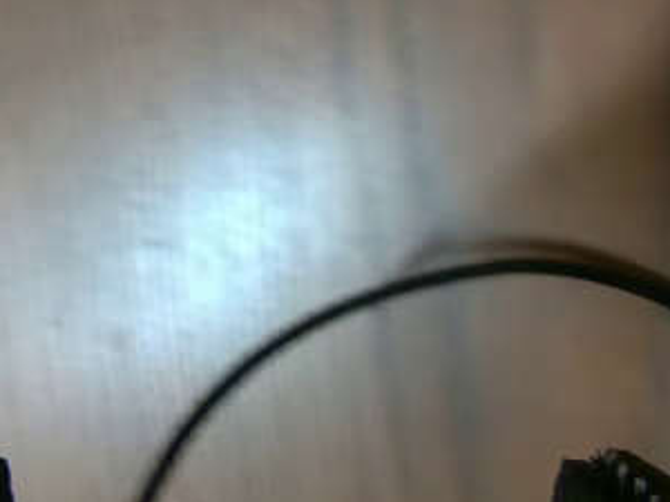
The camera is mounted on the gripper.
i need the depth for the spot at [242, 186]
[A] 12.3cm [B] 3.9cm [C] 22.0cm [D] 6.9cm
C
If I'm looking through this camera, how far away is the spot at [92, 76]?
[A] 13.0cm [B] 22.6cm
B
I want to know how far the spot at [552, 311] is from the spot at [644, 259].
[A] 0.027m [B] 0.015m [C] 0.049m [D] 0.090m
A
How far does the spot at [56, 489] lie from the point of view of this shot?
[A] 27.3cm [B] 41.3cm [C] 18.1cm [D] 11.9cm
A
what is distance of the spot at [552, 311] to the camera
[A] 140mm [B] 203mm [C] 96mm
B
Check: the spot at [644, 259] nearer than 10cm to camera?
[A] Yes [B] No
B
